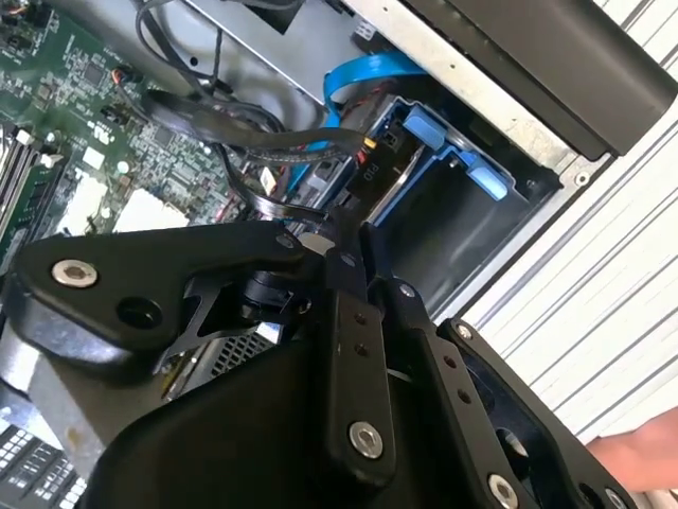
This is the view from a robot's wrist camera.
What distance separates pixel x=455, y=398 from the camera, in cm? 8.2 cm
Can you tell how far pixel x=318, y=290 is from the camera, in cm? 10.7 cm
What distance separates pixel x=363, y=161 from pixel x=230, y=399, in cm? 12.1 cm
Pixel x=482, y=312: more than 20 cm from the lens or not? yes
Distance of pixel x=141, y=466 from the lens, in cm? 5.4 cm
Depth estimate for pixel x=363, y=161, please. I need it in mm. 170 mm
